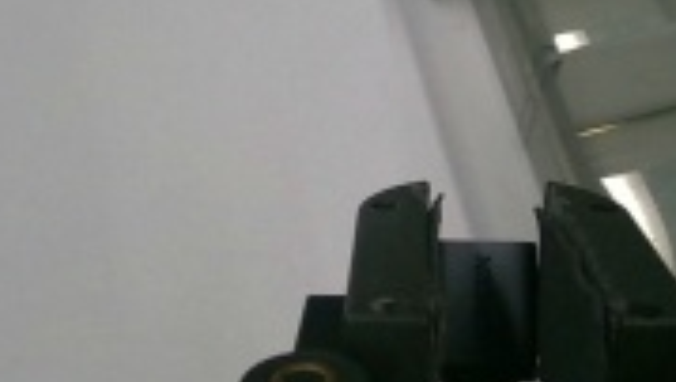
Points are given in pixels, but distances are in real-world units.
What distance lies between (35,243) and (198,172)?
0.134 feet

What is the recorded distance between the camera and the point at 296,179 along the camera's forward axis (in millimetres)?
199

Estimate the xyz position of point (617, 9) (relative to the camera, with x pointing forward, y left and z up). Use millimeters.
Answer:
(208, -73, 47)

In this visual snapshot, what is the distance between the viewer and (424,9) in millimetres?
213

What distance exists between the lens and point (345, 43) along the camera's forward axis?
0.693 feet

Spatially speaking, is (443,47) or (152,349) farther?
(443,47)

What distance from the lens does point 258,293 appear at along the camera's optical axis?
190 millimetres

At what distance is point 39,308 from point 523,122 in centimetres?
11.9

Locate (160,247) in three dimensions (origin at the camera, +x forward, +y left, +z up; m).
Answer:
(0.196, 0.041, -0.013)

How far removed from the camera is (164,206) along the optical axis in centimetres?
19.9

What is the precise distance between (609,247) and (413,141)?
12.5 centimetres

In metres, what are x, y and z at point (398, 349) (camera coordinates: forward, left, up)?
(0.068, -0.005, -0.013)

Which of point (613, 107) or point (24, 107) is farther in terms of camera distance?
point (24, 107)

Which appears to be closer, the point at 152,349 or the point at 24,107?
the point at 152,349

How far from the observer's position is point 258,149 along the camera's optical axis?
0.664 feet

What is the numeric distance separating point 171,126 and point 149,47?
0.024m

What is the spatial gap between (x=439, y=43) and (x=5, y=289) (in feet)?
0.393

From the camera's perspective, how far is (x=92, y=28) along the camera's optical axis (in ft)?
0.717

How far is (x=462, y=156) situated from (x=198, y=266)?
0.221ft

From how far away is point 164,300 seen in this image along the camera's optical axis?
0.627 ft

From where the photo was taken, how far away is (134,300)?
19.1 centimetres
